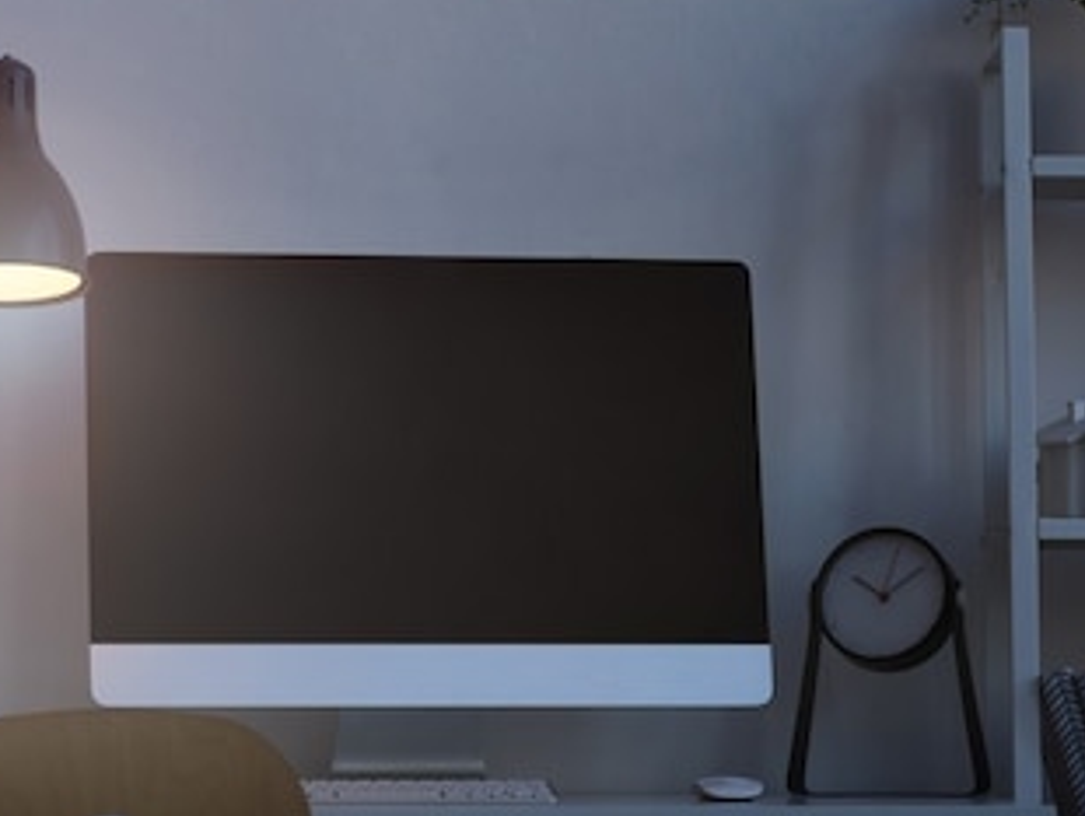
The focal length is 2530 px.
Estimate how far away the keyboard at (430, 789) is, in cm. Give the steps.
Endpoints: (305, 790), (553, 790)
Actual span ≈ 25.5 cm
Apparent span = 553 − 305 = 248 px
Depth = focal length × actual span ÷ apparent span = 2530 × 25.5 ÷ 248 = 260.1 cm
